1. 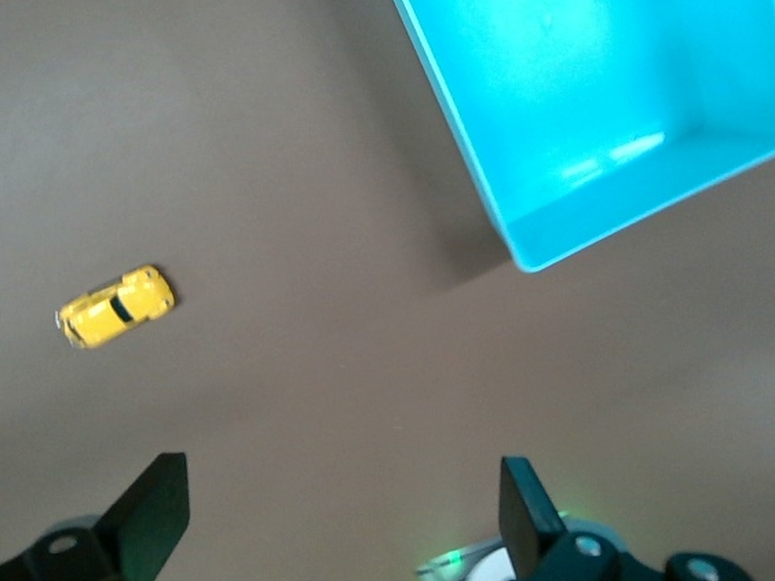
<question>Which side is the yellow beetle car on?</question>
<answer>left</answer>
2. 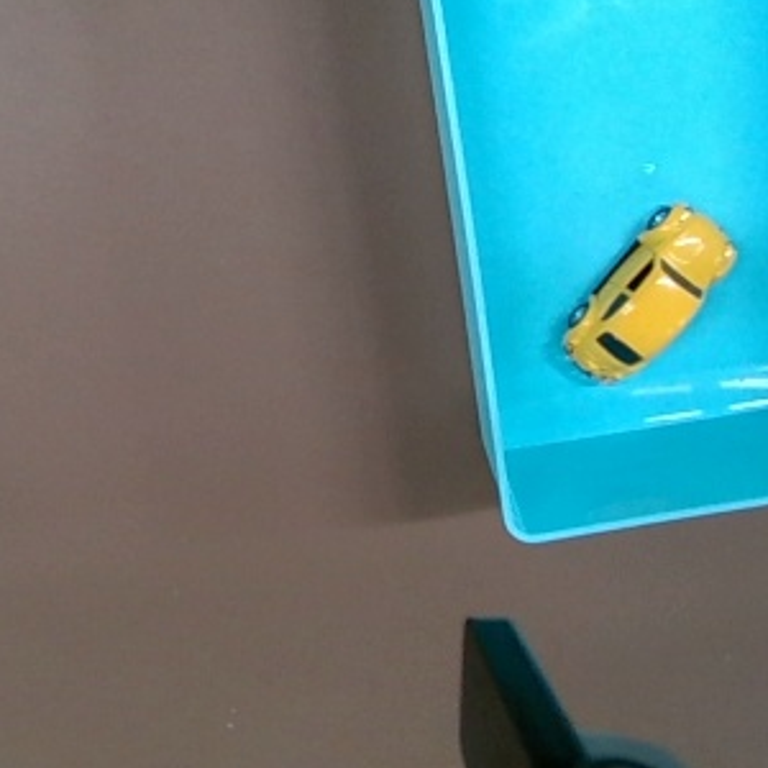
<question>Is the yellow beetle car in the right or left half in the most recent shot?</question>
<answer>right</answer>
